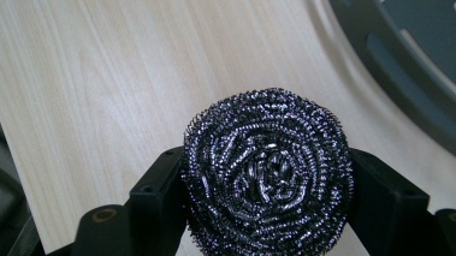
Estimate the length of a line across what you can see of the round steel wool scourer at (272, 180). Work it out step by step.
Real span: about 5.2 cm
Edges: (188, 193), (351, 169)
Apparent span = sqrt((351 - 188)^2 + (193 - 169)^2) = 165 px
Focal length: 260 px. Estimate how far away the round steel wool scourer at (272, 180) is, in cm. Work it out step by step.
Depth = focal length * real span / apparent span = 260 * 5.2 / 165 = 8.2 cm
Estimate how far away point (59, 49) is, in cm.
17.8
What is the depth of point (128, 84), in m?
0.17
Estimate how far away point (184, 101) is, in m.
0.17
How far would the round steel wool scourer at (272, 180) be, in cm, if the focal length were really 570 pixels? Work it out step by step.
Depth = focal length * real span / apparent span = 570 * 5.2 / 165 = 18.0 cm
